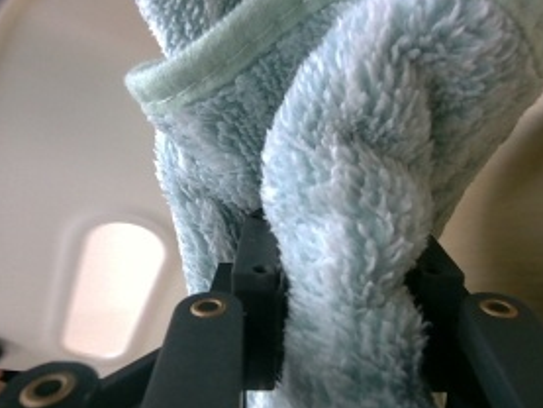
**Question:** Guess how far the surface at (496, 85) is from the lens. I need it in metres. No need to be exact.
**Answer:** 0.07

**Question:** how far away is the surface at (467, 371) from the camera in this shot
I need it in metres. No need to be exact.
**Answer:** 0.07

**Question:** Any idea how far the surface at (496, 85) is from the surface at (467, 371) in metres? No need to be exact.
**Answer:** 0.05

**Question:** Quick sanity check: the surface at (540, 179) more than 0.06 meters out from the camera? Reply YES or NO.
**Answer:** YES

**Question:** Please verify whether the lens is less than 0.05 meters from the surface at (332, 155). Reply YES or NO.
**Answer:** NO

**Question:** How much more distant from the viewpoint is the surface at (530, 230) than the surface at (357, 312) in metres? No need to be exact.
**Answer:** 0.04

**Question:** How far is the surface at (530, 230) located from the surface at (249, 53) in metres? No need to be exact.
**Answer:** 0.09

